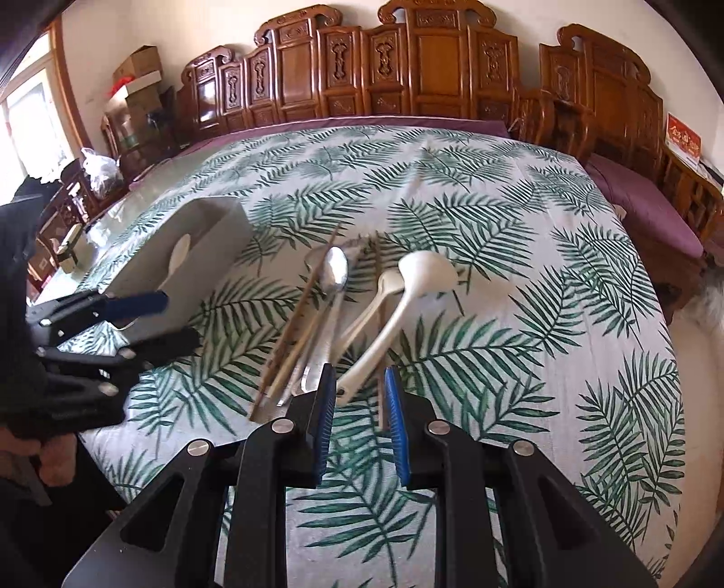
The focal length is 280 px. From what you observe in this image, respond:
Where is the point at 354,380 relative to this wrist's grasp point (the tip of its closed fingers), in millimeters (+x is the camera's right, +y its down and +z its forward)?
(-5, 14, 54)

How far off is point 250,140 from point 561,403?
888 mm

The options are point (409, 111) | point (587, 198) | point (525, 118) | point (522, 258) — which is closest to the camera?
point (522, 258)

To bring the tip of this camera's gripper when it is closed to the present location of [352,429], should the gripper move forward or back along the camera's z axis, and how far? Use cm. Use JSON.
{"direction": "forward", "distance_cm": 4.5}

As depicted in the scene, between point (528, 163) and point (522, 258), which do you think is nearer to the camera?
point (522, 258)

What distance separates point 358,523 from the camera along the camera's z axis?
0.133m

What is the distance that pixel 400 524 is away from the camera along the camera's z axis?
129 mm

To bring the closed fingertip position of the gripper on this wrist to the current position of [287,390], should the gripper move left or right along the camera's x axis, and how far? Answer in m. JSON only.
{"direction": "left", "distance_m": 0.056}

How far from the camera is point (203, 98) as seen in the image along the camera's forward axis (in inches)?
48.25

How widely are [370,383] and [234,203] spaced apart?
26.8cm

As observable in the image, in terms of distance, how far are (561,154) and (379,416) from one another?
0.673m

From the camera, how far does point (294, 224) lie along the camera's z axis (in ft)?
1.089

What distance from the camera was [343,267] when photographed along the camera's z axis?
23.9 cm

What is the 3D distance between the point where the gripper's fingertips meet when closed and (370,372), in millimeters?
64

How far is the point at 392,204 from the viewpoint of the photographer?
334 mm

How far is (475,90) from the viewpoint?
84.0 cm

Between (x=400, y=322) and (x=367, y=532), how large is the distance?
0.152 m

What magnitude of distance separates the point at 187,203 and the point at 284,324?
0.832 ft

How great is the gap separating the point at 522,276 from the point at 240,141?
840 millimetres

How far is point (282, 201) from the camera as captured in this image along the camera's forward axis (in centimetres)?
37.3

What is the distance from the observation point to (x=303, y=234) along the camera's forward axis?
31.4 centimetres

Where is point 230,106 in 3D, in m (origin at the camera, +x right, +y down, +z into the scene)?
(-0.786, -1.198, 1.229)

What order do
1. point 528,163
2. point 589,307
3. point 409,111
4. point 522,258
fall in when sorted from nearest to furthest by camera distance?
point 589,307
point 522,258
point 528,163
point 409,111

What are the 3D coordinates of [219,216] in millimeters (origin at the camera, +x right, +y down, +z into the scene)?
(-193, -122, 335)

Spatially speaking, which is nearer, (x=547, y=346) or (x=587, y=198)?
(x=547, y=346)

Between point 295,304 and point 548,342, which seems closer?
point 548,342

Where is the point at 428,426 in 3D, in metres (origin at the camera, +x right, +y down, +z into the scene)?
(0.022, 0.038, 0.080)
